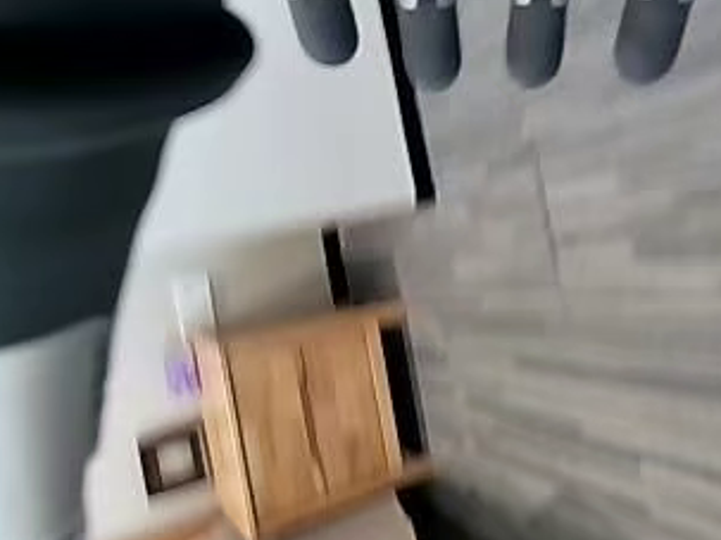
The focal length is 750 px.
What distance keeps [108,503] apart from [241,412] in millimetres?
410

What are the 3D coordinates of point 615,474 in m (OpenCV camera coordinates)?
(0.332, 0.265, 0.977)

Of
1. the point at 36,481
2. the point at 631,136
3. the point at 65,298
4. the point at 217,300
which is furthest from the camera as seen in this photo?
the point at 217,300

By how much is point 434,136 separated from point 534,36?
1045 millimetres

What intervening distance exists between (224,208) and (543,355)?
0.52 m

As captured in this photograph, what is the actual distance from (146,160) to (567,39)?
35.17 inches

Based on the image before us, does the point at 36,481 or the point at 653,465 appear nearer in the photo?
the point at 36,481

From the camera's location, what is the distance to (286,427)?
1.31 metres

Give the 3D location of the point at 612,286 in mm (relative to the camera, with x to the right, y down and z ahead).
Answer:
(314, 22, 912)

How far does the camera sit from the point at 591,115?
0.88 metres

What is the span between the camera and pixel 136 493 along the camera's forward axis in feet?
5.00

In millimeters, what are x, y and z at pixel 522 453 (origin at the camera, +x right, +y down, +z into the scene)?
(245, 274, 1141)

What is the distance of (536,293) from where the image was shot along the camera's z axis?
3.413ft

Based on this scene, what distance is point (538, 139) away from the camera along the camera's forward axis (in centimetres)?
97.1

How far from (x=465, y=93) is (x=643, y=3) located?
0.99 meters

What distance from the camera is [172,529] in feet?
5.07

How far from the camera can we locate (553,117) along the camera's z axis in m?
0.94

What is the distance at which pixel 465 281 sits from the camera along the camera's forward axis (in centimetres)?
119.0

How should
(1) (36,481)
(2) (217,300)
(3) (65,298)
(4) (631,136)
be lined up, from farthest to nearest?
1. (2) (217,300)
2. (4) (631,136)
3. (1) (36,481)
4. (3) (65,298)

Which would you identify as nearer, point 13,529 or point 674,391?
point 13,529

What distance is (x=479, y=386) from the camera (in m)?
1.21

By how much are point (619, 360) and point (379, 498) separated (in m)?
0.61
